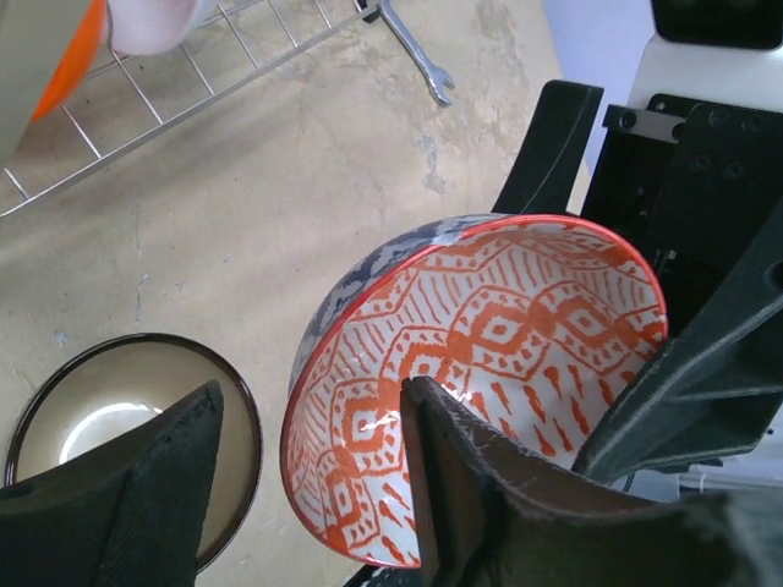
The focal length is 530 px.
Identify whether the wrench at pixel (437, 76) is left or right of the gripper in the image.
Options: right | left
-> right
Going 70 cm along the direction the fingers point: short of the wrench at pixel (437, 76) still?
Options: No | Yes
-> No
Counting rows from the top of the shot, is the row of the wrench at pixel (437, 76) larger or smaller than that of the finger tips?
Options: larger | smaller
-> smaller
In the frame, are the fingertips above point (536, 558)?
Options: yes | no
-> yes
